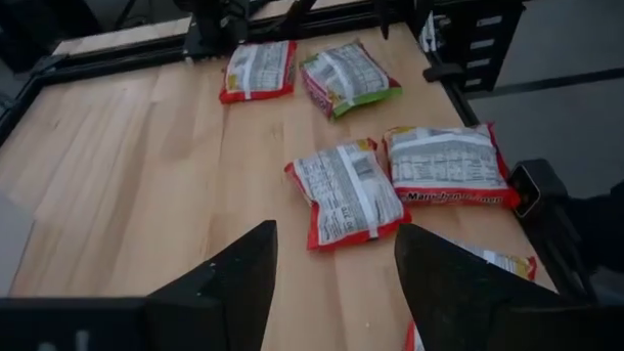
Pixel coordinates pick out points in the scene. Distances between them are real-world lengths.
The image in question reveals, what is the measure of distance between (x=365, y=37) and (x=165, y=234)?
484 millimetres

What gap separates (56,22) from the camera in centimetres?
236.1

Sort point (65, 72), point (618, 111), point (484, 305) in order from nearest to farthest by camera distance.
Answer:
point (484, 305) → point (65, 72) → point (618, 111)

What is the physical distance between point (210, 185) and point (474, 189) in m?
0.32

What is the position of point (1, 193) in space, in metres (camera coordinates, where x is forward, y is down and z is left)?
(0.397, 0.022, 0.377)

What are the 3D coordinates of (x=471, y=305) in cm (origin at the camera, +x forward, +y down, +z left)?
(6.5, 2.6, -3.2)

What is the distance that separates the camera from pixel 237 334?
0.211 ft

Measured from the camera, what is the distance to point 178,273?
1.184 ft

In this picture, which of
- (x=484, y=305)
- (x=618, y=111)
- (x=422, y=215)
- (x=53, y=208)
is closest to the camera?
(x=484, y=305)

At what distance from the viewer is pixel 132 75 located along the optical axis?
0.64 m

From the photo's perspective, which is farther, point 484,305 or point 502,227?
point 502,227

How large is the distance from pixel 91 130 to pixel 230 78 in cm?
24.9

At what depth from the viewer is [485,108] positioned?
1.55 meters

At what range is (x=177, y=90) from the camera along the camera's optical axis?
587mm

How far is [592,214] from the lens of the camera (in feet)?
1.03

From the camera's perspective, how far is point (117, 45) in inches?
28.16

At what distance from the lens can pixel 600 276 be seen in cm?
28.9

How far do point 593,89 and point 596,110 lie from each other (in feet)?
0.50

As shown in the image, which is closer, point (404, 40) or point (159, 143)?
point (159, 143)

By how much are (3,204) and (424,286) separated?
50.9 cm

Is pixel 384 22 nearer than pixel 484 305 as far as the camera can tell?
No

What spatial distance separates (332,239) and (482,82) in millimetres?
593

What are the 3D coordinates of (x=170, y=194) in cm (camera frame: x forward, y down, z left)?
(43.4, 2.6, 18.7)
